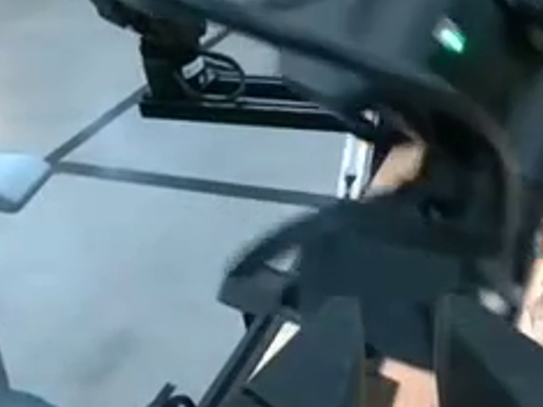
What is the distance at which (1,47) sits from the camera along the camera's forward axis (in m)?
3.693

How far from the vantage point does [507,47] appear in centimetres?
25.2

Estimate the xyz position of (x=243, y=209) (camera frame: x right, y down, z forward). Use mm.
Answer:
(-76, 17, 2198)

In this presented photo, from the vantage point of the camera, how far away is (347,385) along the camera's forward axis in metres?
0.076

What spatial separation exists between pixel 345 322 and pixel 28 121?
9.810 ft

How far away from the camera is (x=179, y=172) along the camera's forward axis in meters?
2.452

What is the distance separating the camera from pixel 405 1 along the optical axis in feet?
0.733

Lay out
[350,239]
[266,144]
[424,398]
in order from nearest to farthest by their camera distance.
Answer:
1. [350,239]
2. [424,398]
3. [266,144]

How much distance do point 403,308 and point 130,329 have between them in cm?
165.8

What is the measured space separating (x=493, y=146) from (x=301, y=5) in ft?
0.261

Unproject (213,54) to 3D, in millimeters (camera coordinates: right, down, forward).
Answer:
(-59, -158, 794)

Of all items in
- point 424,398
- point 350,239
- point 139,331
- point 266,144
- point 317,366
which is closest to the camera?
point 317,366

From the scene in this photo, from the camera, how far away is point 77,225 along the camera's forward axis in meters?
2.264

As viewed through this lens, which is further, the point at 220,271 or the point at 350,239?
the point at 220,271

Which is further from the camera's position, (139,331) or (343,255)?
(139,331)

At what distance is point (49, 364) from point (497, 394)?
1800 mm

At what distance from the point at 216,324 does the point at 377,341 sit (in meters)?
1.580

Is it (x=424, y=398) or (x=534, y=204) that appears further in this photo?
(x=424, y=398)

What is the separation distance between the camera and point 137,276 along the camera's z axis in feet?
6.557

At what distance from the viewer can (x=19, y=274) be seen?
2.096 metres

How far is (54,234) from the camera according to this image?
7.367 ft

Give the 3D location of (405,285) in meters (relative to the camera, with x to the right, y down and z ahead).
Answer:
(0.041, 0.025, 0.223)
